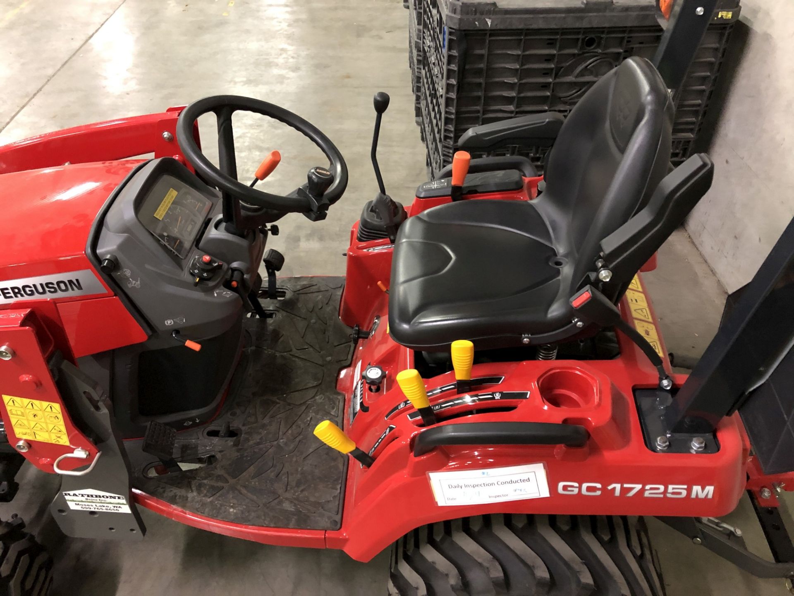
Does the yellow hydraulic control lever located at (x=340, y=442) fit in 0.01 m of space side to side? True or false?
false

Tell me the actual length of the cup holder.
0.11 m

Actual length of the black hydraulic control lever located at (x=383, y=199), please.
0.37 m

